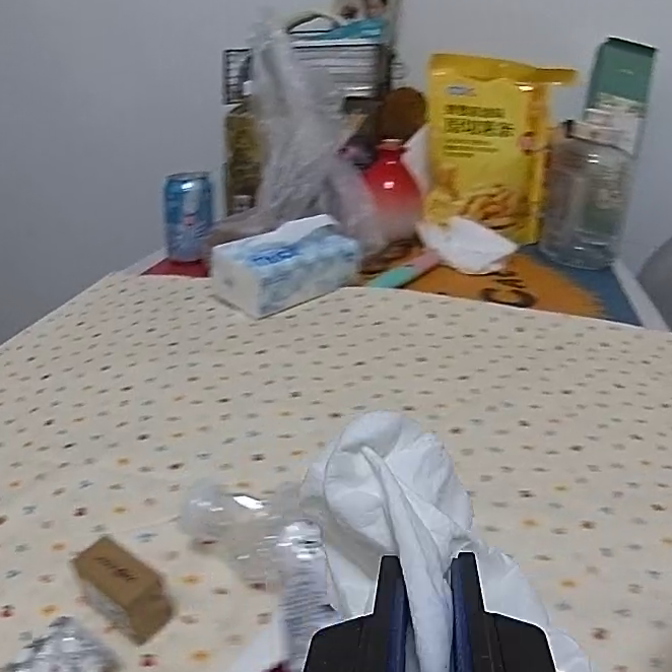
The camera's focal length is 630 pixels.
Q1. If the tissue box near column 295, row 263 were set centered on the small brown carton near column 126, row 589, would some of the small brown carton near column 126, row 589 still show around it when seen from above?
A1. No.

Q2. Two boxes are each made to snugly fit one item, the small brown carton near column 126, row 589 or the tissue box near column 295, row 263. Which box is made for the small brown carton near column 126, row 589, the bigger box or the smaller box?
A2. The smaller box.

